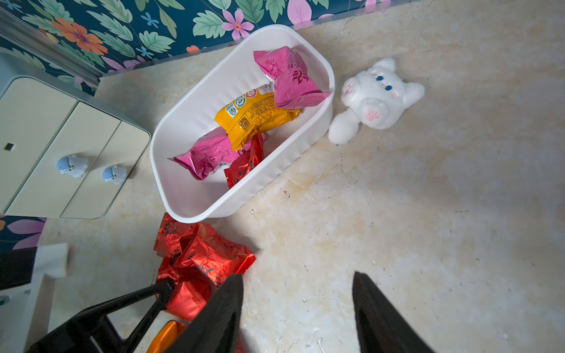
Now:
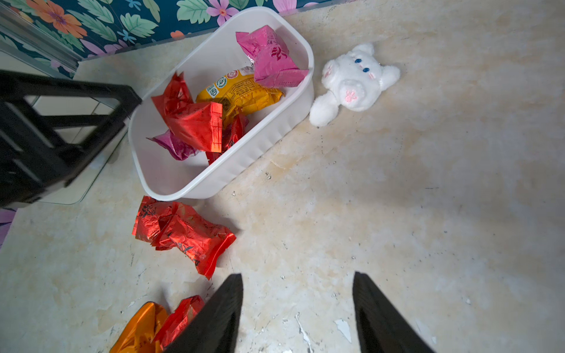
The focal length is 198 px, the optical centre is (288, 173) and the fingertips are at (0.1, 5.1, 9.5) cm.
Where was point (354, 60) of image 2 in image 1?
[375, 78]
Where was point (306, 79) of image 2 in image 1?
[327, 100]
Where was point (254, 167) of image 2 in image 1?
[272, 185]
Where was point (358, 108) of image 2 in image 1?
[380, 127]
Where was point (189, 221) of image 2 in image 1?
[210, 242]
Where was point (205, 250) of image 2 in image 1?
[226, 272]
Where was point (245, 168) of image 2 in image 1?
[263, 186]
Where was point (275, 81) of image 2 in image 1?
[296, 104]
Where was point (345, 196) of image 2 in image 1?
[368, 218]
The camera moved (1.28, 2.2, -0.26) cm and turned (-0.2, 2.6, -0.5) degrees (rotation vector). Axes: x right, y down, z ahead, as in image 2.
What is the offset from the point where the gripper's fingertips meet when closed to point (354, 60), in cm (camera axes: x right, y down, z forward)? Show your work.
In image 1: (375, 78)
Lens distortion: small, but non-square pixels can throw off triangulation
Depth by eye ≈ 22.9 cm
Right of the camera ≈ 7.6 cm
Down from the camera ≈ -12.1 cm
From the fingertips = (right, down, depth) - fingertips = (7.6, -12.1, 22.9) - (0.1, 5.1, 9.5) = (7.5, -17.2, 13.4) cm
Between the fingers? no
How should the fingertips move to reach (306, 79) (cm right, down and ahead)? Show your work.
In image 1: (327, 100)
Lens distortion: small
Without the rotation = (327, 100) rotated by (0.2, -2.6, 0.5) degrees = (318, 100)
Disparity in y = 100 - 79 = 21 px
Pixels from centre = 100 - 173 = -73 px
Depth = (focal length · move down - pixels from centre · move ahead) / disparity = (198 · 2.2 - (-73) · (-0.26)) / 21 = (435.6 - 18.98) / 21 = 416.62 / 21 = 19.8 cm
Right of the camera ≈ 1.8 cm
Down from the camera ≈ -8.8 cm
From the fingertips = (right, down, depth) - fingertips = (1.8, -8.8, 19.8) - (0.1, 5.1, 9.5) = (1.7, -13.9, 10.3) cm
Between the fingers? no
